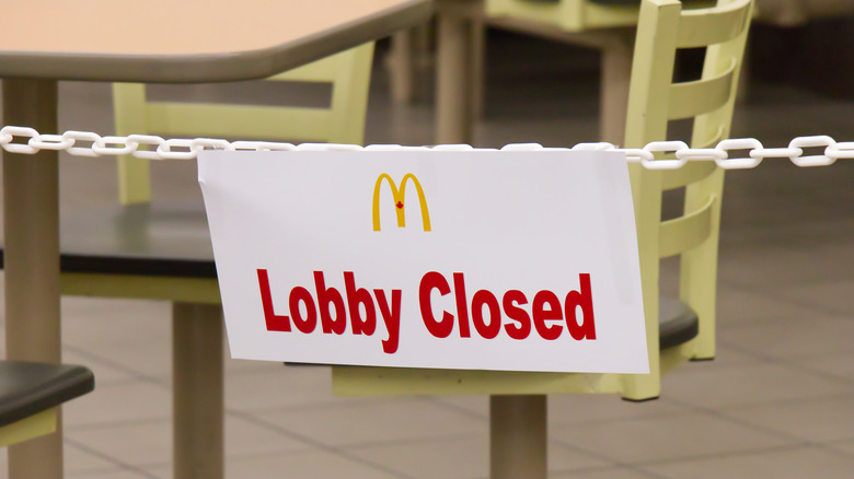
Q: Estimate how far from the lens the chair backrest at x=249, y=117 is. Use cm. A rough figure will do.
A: around 308 cm
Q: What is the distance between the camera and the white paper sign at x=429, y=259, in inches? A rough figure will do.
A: around 81 in
